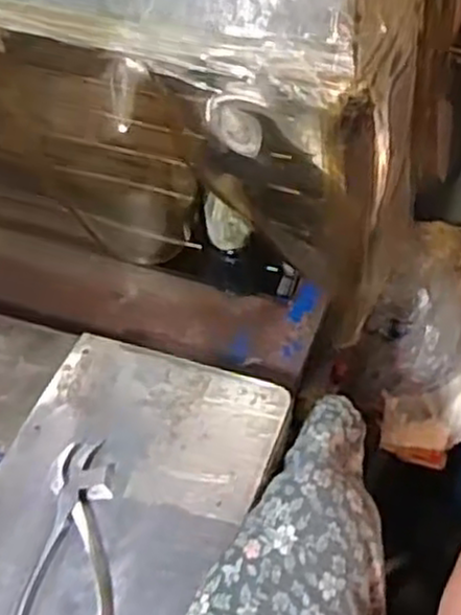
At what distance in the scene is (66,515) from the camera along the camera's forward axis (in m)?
0.686

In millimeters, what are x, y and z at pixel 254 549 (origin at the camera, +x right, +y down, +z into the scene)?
(21, 181, 620)

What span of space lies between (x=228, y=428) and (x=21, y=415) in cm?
19.1

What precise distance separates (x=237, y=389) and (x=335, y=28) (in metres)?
0.355

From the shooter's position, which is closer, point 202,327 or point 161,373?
point 161,373

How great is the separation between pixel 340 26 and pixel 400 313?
0.845 m

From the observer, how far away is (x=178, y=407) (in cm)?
72.9

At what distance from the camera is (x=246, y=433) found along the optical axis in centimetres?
70.5

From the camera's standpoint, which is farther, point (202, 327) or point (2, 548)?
point (202, 327)

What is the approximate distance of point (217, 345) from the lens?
849 mm

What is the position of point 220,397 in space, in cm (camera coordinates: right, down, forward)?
(-0.7, 8.1, 73.1)

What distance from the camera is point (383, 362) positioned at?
4.298 feet

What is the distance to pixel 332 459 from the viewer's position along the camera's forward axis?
688mm

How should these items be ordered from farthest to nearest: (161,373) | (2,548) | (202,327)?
(202,327) > (161,373) > (2,548)

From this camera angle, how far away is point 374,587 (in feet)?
2.124

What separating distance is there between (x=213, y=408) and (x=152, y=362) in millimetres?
79

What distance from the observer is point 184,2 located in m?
0.548

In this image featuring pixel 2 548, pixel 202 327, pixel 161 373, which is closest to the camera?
pixel 2 548

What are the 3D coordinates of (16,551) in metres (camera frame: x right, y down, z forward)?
(-0.166, 0.189, 0.673)

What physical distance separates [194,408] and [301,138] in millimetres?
266

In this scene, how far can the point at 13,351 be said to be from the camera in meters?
0.804

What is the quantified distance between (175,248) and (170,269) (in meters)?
0.030
